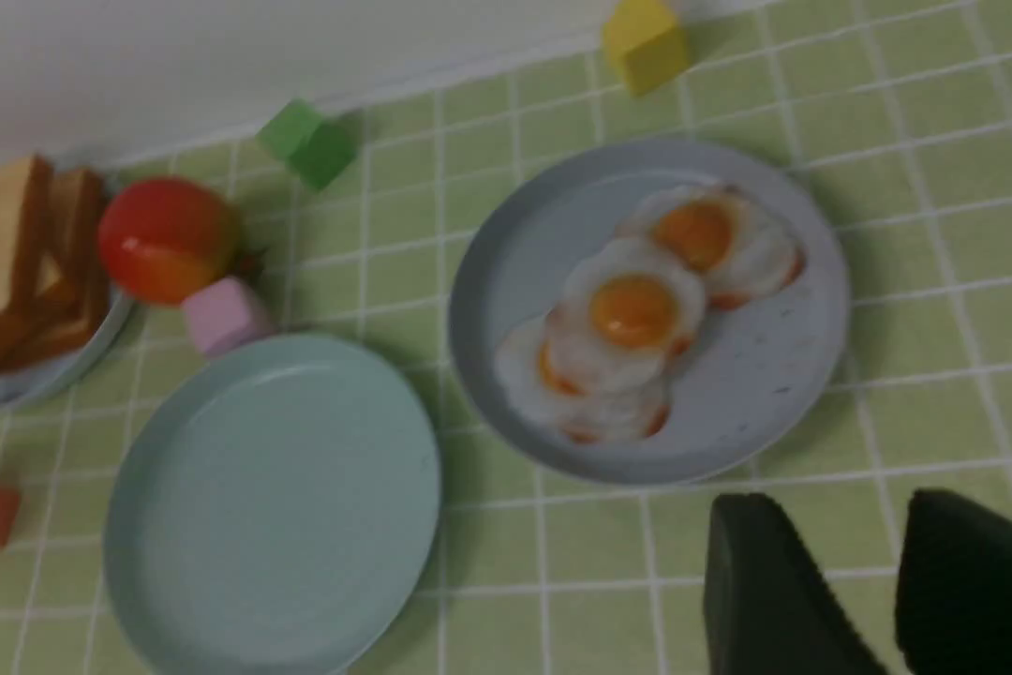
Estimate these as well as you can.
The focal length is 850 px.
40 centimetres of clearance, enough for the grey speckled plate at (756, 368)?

Yep

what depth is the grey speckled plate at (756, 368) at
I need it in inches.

I'd say 15.0 inches.

